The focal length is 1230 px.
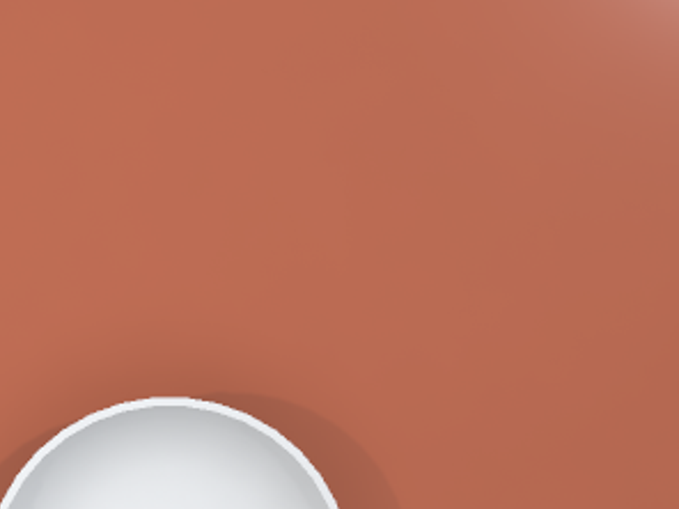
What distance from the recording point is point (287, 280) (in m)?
0.46

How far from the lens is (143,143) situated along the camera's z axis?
1.476ft

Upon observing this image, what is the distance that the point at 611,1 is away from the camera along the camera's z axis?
18.60 inches

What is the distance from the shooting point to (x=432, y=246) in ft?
1.53

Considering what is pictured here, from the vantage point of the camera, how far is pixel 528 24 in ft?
1.54

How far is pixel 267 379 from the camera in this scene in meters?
0.46

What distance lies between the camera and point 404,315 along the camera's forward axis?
467mm
